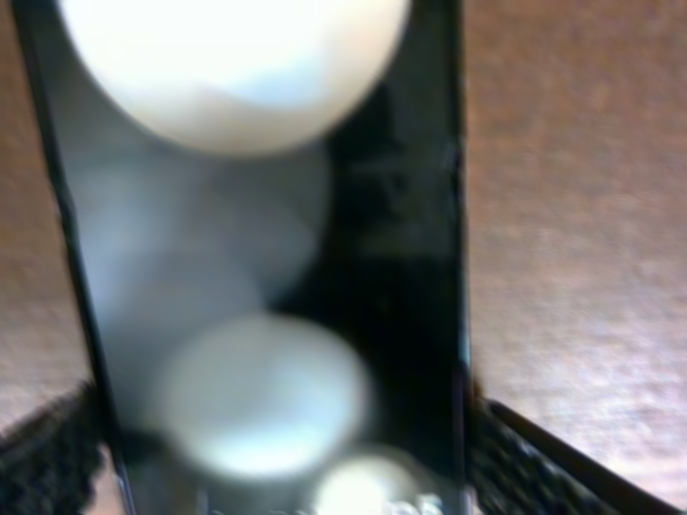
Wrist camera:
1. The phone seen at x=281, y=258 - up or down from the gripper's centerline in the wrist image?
up
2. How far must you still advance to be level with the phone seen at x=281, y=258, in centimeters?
~0.6 cm
